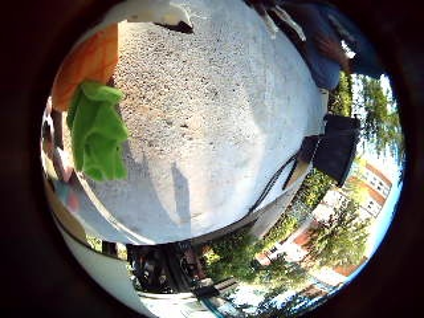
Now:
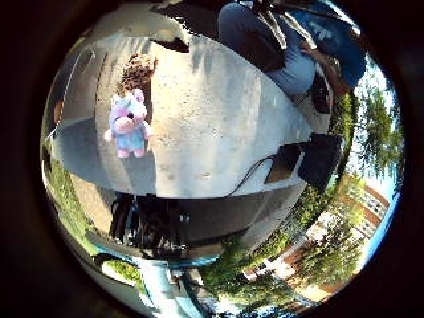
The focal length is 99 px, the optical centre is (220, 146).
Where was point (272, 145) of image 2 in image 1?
[297, 137]
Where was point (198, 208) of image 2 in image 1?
hidden
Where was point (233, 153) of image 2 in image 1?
[243, 169]
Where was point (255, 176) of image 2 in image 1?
[273, 187]
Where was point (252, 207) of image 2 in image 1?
hidden
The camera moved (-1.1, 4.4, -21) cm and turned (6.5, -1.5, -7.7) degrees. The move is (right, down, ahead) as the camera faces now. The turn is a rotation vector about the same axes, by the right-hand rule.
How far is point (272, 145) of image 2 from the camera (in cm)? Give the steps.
Match in image 1: (297, 137)
Lens distortion: too large to triangulate
Estimated depth ≈ 46.9 cm
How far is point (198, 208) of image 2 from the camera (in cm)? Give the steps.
Match in image 1: hidden, so can't triangulate
Estimated depth ≈ 106.0 cm
